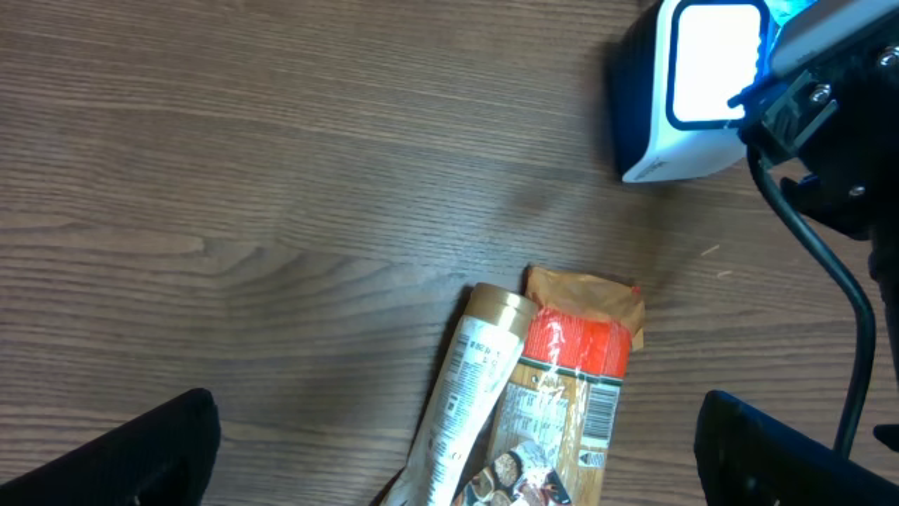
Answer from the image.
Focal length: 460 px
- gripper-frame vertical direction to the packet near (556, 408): Down
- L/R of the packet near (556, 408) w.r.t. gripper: Right
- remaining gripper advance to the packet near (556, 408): 6.6in
